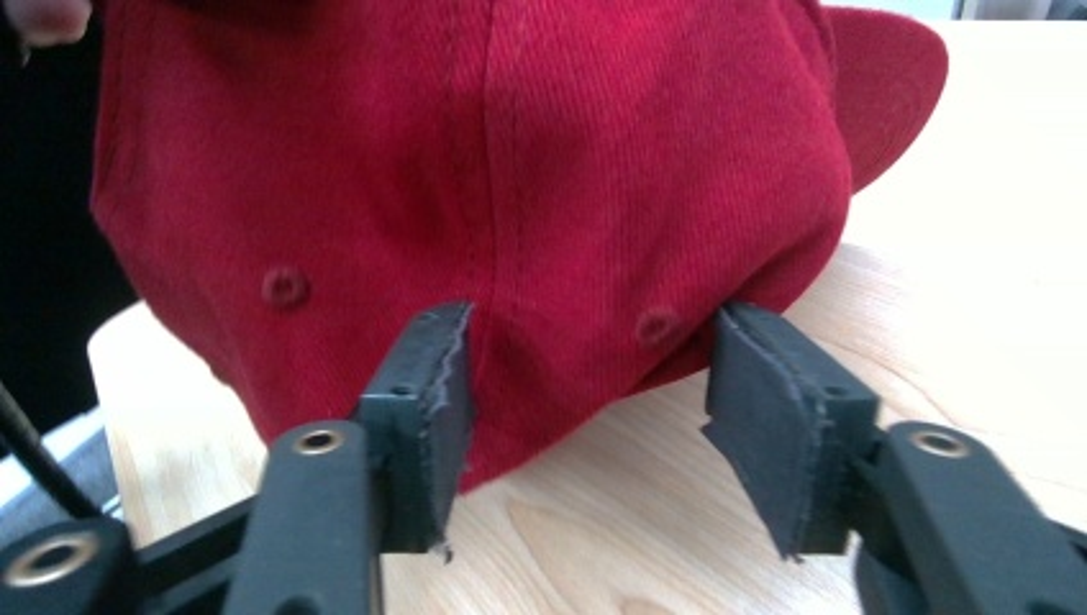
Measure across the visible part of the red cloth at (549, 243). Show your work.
Physical span: about 14.5 cm
Edge pixels: (114, 243), (837, 243)
Span in the image = 837 - 114 = 723 px
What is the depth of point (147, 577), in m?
0.060
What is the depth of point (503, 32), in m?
0.085
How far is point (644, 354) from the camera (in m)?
0.104
